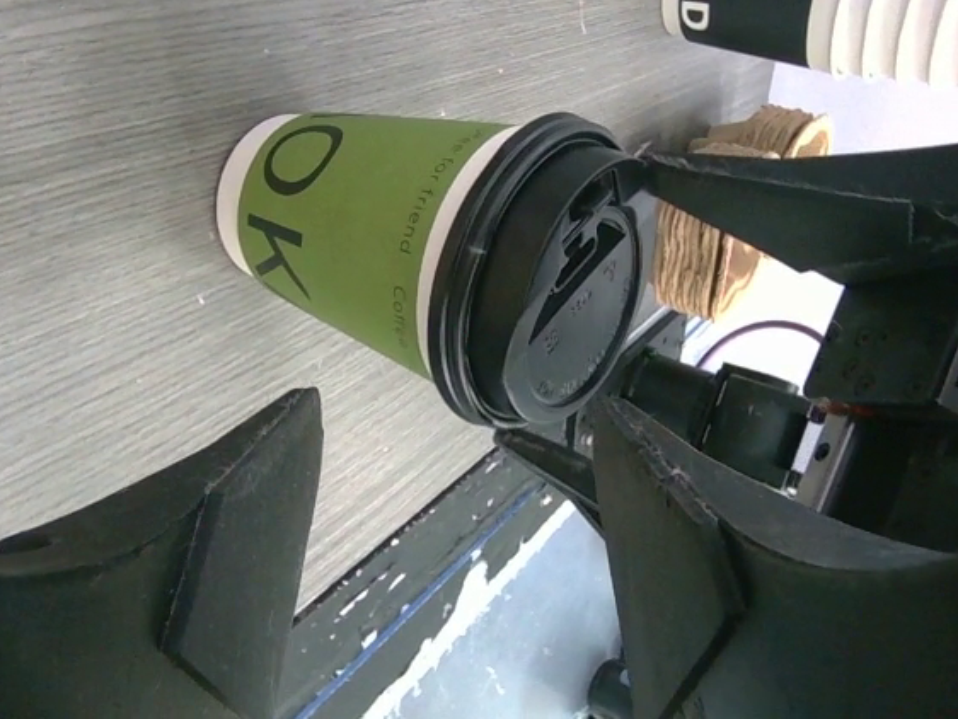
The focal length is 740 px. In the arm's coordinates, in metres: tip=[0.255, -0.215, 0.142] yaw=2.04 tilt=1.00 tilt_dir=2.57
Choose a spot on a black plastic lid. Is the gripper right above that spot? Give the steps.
Black plastic lid: pixel (539, 271)
Going straight down, the gripper lands at: (108, 265)
Error right in the image: about 0.040 m
Error up in the image: about 0.015 m
Image right, in the arm's axes = (cos(yaw), sin(yaw)) = (cos(2.04), sin(2.04)) = (-0.452, 0.892)
Image up, in the arm's axes = (-sin(yaw), cos(yaw)) = (-0.892, -0.452)
Move = error right * image right + error up * image up = 0.040 * (-0.452, 0.892) + 0.015 * (-0.892, -0.452) = (-0.031, 0.029) m
Target = tip + move = (0.255, -0.215) + (-0.031, 0.029) = (0.224, -0.186) m
Length of the move = sqrt((-0.031)^2 + 0.029^2) = 0.042 m
Lined up (within 0.02 m)? 0.042 >= 0.02, so no
